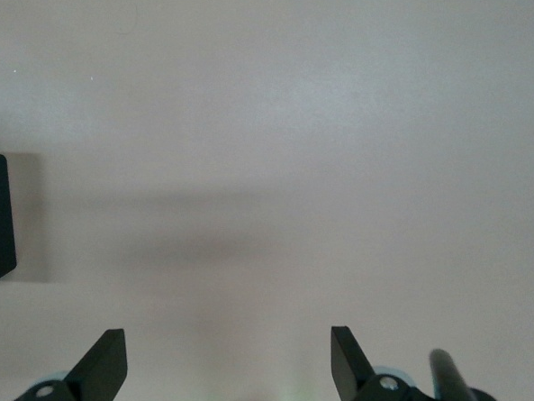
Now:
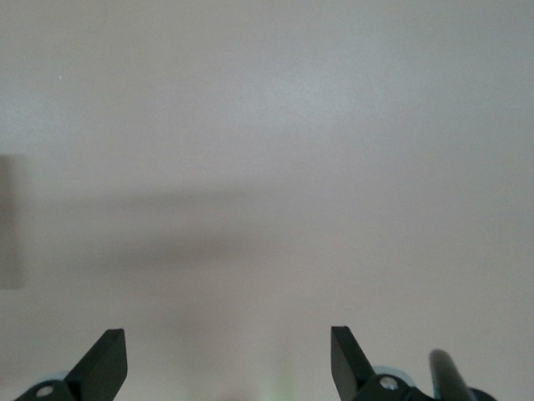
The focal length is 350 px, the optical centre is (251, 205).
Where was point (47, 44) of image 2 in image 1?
[79, 46]
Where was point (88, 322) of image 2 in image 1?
[112, 318]
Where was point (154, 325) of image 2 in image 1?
[176, 324]
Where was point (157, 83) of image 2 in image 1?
[185, 84]
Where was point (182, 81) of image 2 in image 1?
[209, 83]
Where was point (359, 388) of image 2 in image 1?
on the gripper
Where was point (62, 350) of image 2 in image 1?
[86, 345]
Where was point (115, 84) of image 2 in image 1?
[144, 85]
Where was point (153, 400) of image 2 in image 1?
[173, 398]
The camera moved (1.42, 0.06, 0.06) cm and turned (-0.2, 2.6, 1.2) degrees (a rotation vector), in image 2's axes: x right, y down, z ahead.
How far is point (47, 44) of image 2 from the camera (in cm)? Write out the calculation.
Same point in image 1: (79, 46)
Lens distortion: small
Without the rotation = (79, 46) rotated by (0.2, -2.6, -1.2) degrees = (55, 45)
Parallax in x = 55 - 47 = 8 px, too small to triangulate
Depth by eye ≈ 57.6 cm
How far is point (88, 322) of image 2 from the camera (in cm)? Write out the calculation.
Same point in image 1: (112, 318)
Lens distortion: small
Without the rotation = (112, 318) rotated by (0.2, -2.6, -1.2) degrees = (96, 322)
Parallax in x = 96 - 88 = 8 px, too small to triangulate
Depth by eye ≈ 67.2 cm
